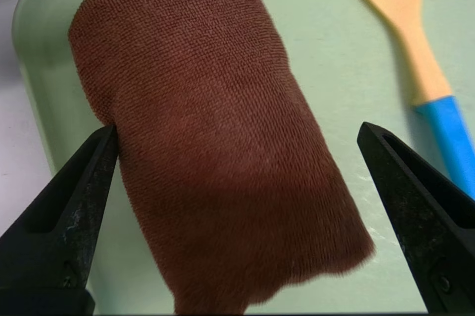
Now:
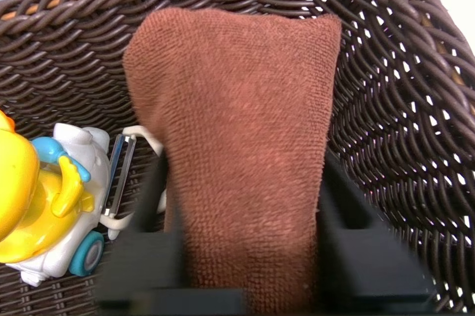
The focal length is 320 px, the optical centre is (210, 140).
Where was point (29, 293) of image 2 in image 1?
out of view
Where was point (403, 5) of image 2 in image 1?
out of view
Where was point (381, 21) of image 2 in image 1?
out of view
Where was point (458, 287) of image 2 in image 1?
out of view
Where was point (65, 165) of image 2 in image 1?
out of view
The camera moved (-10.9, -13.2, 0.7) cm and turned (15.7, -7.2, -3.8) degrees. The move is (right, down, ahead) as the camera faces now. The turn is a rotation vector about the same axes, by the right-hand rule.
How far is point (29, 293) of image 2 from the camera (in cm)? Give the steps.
Match in image 1: out of view, so can't triangulate
Depth by eye ≈ 19.6 cm
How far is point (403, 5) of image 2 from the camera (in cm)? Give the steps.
Match in image 1: out of view, so can't triangulate
Depth by eye ≈ 12.4 cm
